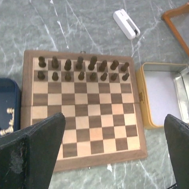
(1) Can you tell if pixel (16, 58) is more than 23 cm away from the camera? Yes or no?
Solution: Yes.
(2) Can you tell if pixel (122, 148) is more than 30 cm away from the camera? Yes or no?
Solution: Yes.
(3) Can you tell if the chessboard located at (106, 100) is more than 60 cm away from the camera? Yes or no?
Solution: No.
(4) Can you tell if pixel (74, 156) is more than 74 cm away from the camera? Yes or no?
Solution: No.
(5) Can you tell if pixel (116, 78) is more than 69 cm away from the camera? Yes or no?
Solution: No.
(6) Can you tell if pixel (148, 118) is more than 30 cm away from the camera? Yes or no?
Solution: Yes.
